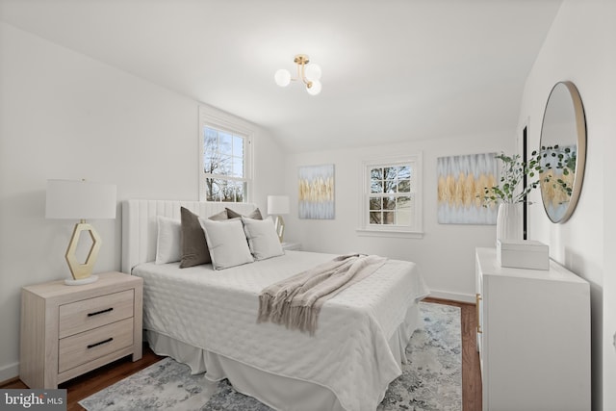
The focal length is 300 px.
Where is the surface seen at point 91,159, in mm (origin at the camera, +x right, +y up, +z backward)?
(-1884, 403, -2621)

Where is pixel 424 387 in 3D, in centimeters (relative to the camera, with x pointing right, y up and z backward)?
(78, -122, -201)

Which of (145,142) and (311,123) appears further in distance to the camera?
(311,123)

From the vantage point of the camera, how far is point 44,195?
232 cm

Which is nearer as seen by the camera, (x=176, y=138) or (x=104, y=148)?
(x=104, y=148)

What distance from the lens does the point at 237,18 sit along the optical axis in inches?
81.4

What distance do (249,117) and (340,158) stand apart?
1.53 meters

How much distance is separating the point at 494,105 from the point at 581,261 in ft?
8.09

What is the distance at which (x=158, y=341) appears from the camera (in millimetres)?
2480

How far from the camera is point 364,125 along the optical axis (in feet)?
13.8

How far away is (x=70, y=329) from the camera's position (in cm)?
201

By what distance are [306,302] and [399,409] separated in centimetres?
85

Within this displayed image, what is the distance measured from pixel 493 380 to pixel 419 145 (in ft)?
10.7

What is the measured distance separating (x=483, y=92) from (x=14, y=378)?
15.8 feet

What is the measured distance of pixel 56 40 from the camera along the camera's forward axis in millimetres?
2359

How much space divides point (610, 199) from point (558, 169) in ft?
3.24

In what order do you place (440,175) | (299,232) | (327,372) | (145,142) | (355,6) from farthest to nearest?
(299,232), (440,175), (145,142), (355,6), (327,372)

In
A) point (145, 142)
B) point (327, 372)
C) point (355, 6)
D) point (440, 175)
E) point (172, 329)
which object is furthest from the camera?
point (440, 175)

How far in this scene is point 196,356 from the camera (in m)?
2.20

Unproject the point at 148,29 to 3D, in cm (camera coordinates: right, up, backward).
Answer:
(-117, 130, -221)

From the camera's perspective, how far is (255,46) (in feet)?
7.97

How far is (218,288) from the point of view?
2.10 metres

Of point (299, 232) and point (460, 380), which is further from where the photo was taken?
point (299, 232)
